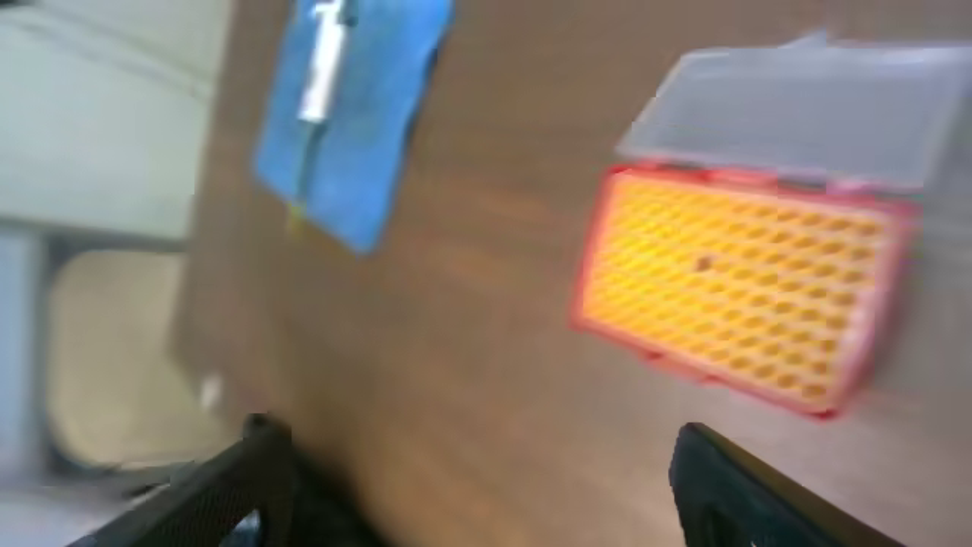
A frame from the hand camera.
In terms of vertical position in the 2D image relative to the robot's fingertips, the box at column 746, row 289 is further up.
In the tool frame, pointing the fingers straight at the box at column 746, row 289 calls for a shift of 0.109 m right and 0.030 m down.
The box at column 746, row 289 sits 0.158 m from the gripper's fingertips.
